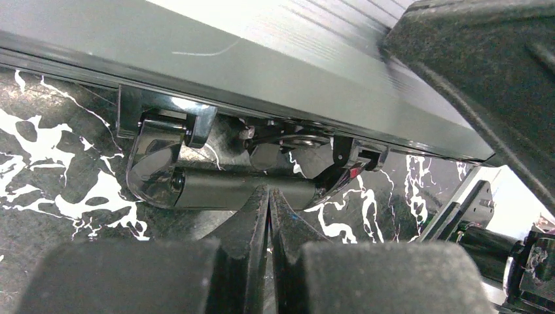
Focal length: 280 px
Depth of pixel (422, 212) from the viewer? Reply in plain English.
The depth is 0.31 meters.
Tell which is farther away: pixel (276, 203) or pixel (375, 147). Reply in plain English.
Pixel (375, 147) is farther.
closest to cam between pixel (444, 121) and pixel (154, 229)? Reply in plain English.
Pixel (444, 121) is nearer the lens.
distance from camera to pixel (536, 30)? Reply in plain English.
Around 0.07 meters.
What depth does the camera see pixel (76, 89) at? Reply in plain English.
It's roughly 0.13 meters from the lens.
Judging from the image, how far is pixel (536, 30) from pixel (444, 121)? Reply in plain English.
roughly 0.06 meters
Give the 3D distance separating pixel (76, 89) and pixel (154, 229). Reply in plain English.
They're about 0.08 meters apart.
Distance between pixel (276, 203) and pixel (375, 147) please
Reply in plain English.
Straight line: 0.09 meters.
